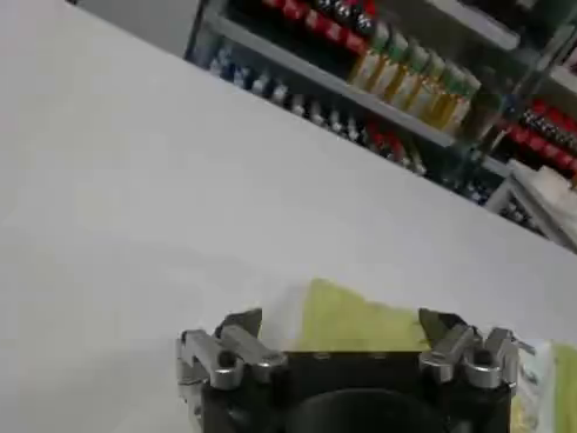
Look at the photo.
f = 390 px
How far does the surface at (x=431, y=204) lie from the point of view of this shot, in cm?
57 centimetres

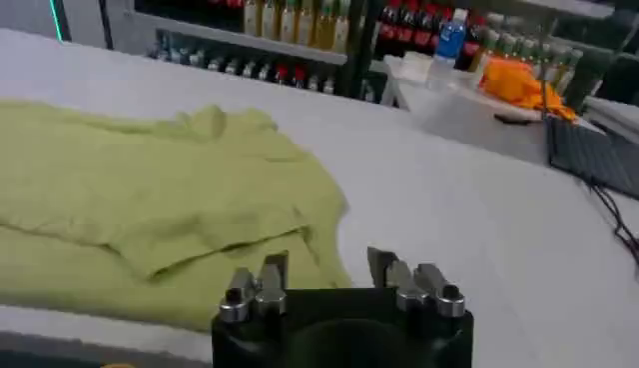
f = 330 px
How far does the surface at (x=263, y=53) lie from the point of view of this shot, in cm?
155 centimetres

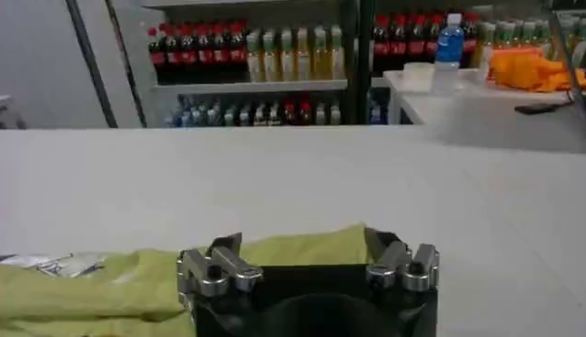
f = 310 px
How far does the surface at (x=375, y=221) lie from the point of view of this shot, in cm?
39 centimetres

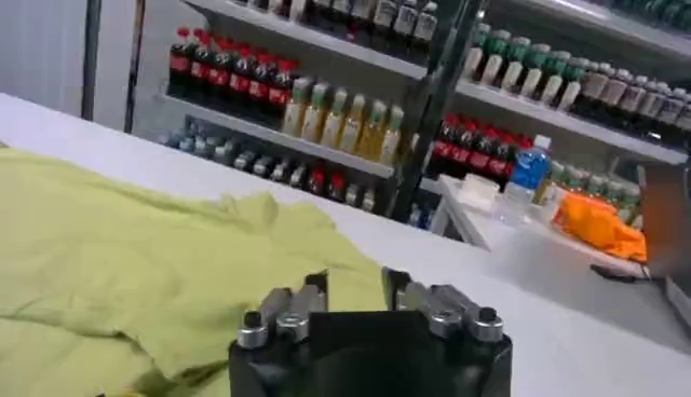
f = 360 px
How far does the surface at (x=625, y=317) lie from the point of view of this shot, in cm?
52 centimetres

